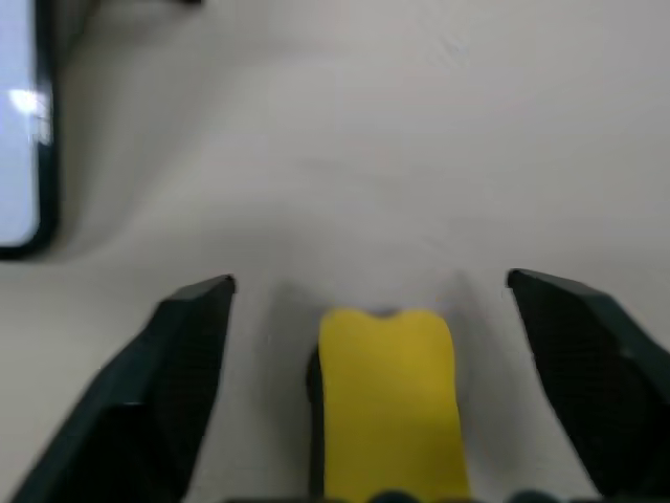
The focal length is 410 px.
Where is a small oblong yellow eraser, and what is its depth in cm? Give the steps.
Pixel: (391, 392)
Opposite edges: (311, 408), (456, 403)
Apparent size = √((456 − 311)² + (408 − 403)²) = 145 px
Physical size ≈ 3.4 cm
Depth = focal length × physical size ÷ apparent size = 410 × 3.4 ÷ 145 = 9.6 cm
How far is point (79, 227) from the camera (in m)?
0.113
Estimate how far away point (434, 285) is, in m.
0.121
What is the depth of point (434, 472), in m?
0.087
